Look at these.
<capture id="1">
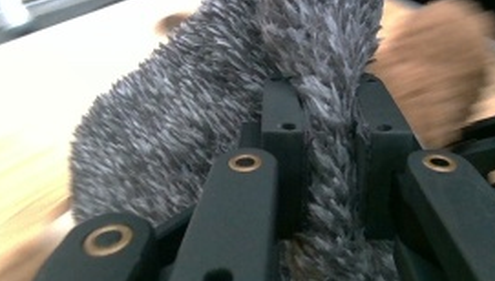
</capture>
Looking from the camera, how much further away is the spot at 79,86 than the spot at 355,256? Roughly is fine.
12 inches
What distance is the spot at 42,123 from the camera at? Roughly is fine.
14 inches
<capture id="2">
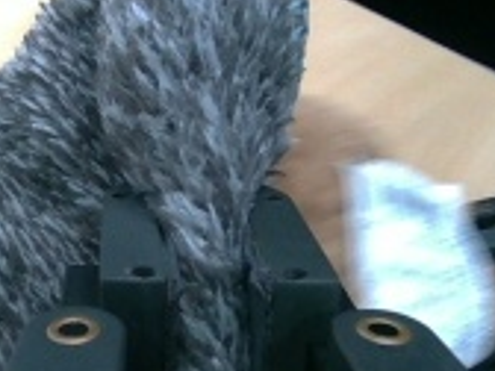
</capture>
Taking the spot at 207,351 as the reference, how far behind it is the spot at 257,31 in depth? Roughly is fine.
1 inch
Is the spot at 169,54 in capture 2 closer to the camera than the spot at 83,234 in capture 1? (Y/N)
N
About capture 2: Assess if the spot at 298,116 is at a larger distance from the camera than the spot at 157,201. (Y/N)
Y
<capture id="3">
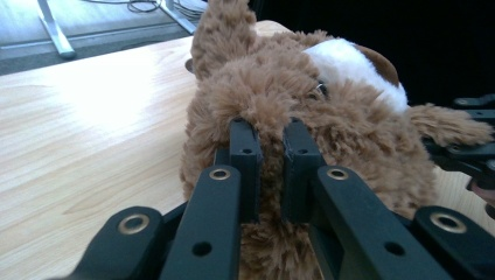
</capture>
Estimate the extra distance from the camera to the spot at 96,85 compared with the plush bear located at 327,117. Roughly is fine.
8 inches
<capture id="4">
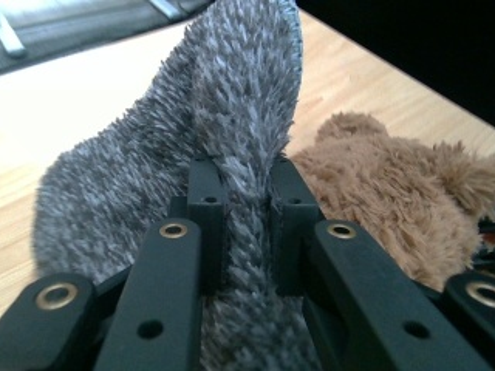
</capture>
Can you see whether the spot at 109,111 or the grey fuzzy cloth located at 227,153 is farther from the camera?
The spot at 109,111
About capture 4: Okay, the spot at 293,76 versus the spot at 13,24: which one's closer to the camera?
The spot at 293,76
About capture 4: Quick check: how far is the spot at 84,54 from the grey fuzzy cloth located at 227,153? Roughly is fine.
14 inches
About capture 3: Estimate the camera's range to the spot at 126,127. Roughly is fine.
11 inches
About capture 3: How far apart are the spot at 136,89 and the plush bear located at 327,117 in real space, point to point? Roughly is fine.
11 inches
